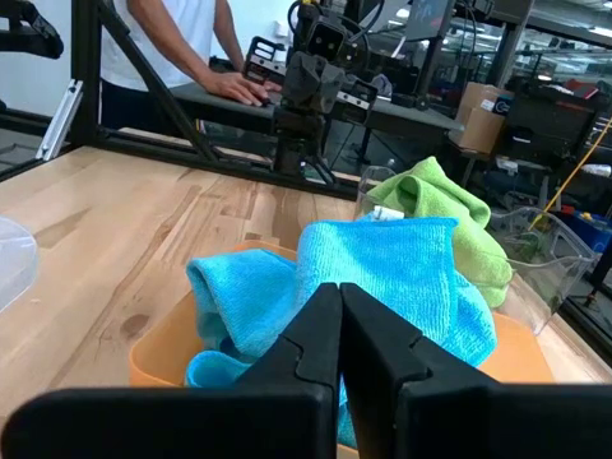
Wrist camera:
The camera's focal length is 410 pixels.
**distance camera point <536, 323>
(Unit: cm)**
48 centimeters.

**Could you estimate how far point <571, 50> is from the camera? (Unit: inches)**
145 inches.

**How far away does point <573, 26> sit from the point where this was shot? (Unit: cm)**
365 centimeters.

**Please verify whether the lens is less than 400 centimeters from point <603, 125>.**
Yes.

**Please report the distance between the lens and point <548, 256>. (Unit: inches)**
20 inches.

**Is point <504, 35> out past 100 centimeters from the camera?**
Yes.

